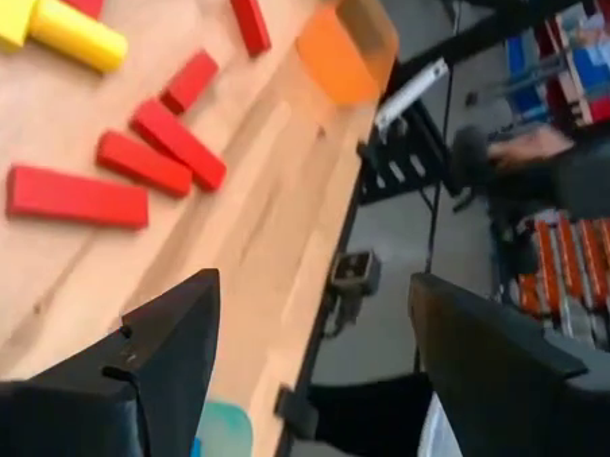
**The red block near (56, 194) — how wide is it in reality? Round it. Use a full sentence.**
The red block near (56, 194) has a width of 3 cm.

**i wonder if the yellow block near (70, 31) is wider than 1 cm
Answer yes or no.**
yes

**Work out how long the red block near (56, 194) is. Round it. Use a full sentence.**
From one end to the other, the red block near (56, 194) is roughly 9 cm.

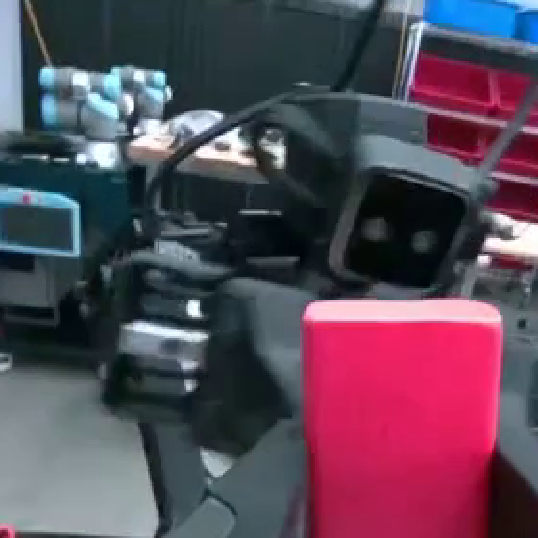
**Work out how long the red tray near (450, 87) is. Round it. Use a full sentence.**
From one end to the other, the red tray near (450, 87) is roughly 55 cm.

